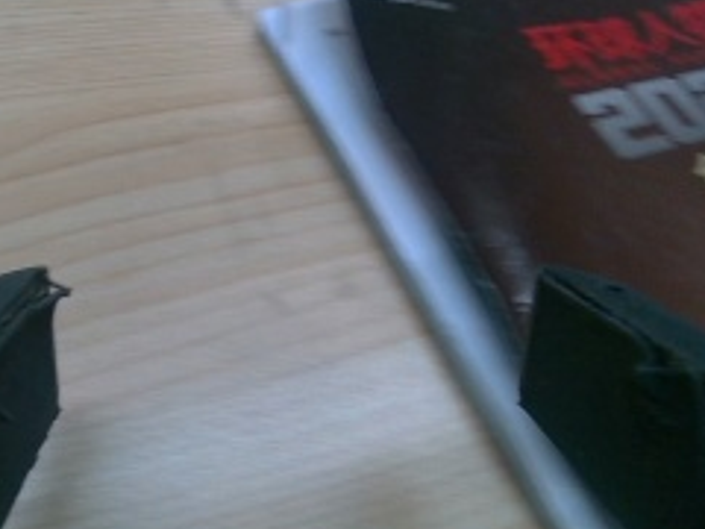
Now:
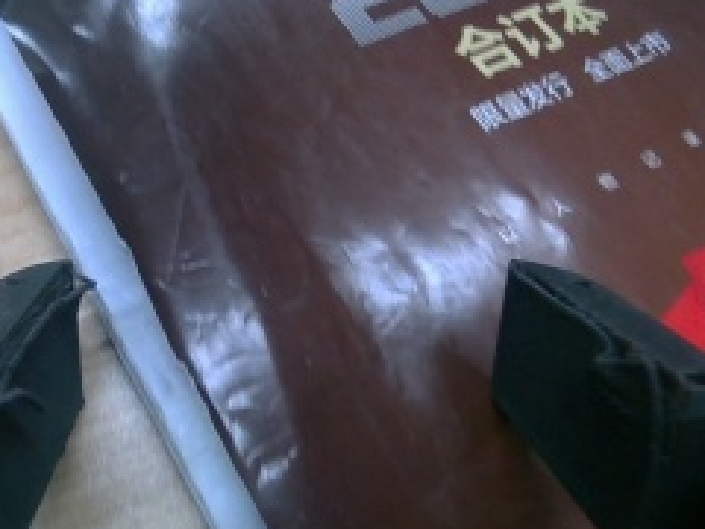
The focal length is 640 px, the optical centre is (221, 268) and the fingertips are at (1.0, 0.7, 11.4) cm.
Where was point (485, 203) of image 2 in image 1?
out of view
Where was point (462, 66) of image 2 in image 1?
[704, 185]
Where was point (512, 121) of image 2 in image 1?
out of view
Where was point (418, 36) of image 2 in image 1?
[666, 157]
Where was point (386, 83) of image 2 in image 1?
[645, 191]
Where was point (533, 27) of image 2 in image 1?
out of view
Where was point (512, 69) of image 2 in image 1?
out of view
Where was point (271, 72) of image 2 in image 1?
[558, 170]
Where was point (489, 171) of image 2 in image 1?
out of view
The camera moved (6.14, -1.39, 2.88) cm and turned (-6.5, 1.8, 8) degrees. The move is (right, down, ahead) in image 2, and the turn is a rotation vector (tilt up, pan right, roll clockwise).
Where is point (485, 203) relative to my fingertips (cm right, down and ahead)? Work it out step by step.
Same point in image 1: out of view, so can't triangulate
Depth by eye ≈ 11.0 cm
Right of the camera = (x - centre x) · depth / focal length = (485 - 221) · 11.0 / 640 = 4.5 cm
Down from the camera = (y - centre y) · depth / focal length = (203 - 268) · 11.0 / 640 = -1.1 cm
From the fingertips = (right, down, depth) - fingertips = (4.5, -1.1, 11.0) - (1.0, 0.7, 11.4) = (3.5, -1.8, -0.4) cm
Between the fingers? no
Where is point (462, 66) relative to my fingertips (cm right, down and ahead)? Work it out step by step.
Same point in image 1: (704, 185)
Lens distortion: small
Without the rotation = (704, 185) rotated by (6.5, -1.8, -8) degrees = (665, 47)
Parallax in x = 665 - 462 = 203 px
Pixels from centre = 665 - 221 = 444 px
Depth = (focal length · move right - pixels from centre · move ahead) / parallax = (640 · 6.14 - 444 · 2.88) / 203 = (3929.6 - 1278.72) / 203 = 2650.88 / 203 = 13.1 cm
Right of the camera = (x - centre x) · depth / focal length = (462 - 221) · 13.1 / 640 = 4.9 cm
Down from the camera = (y - centre y) · depth / focal length = (66 - 268) · 13.1 / 640 = -4.1 cm
From the fingertips = (right, down, depth) - fingertips = (4.9, -4.1, 13.1) - (1.0, 0.7, 11.4) = (3.9, -4.8, 1.7) cm
Between the fingers? no
